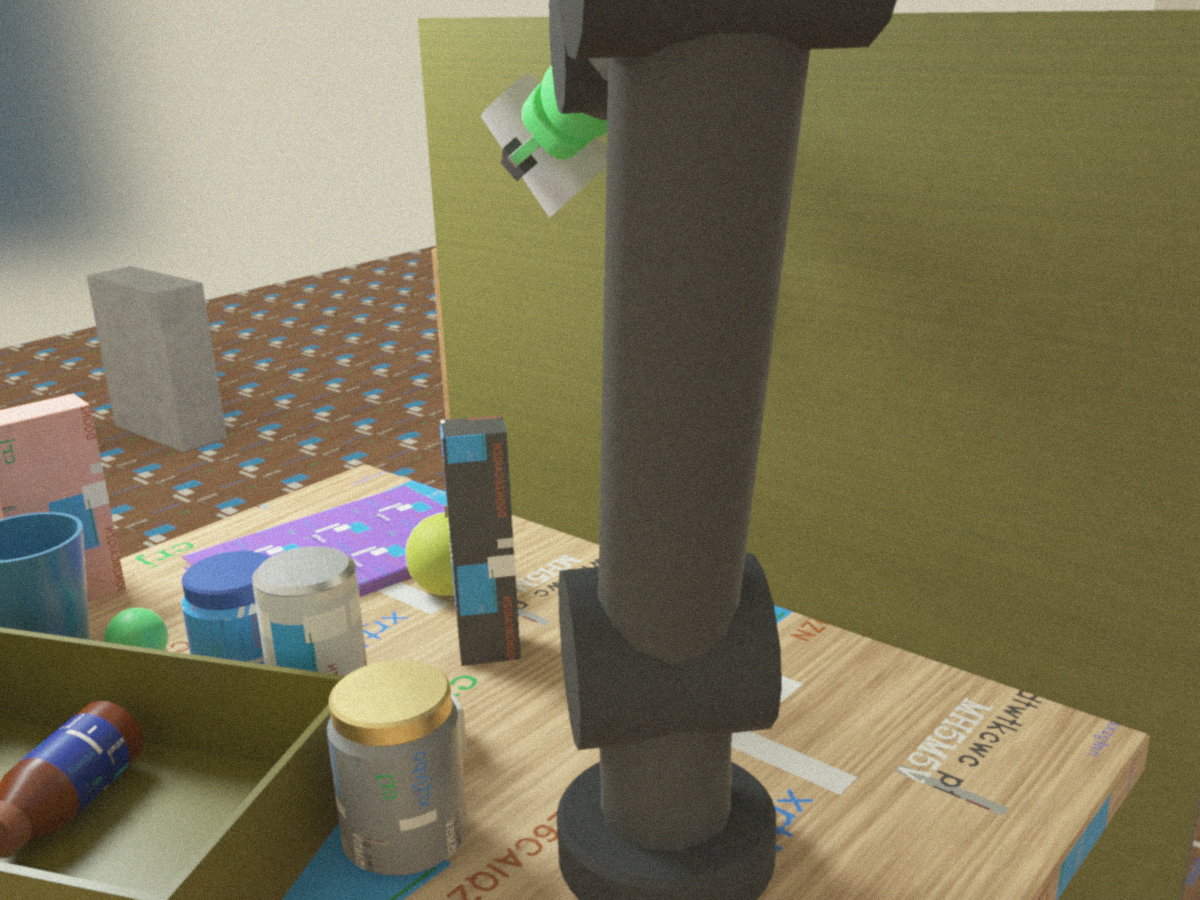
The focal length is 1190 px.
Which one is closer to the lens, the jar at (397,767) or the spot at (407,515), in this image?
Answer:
jar at (397,767)
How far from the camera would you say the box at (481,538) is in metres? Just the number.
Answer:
0.850
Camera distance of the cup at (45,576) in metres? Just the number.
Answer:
0.845
